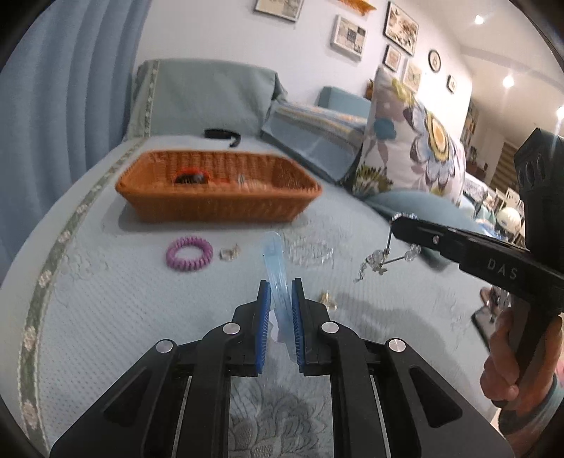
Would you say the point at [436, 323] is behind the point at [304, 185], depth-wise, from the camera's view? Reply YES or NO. NO
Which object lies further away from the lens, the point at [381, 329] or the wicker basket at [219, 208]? the wicker basket at [219, 208]
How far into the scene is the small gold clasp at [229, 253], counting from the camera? about 25.0 cm
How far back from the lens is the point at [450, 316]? about 23.3 cm
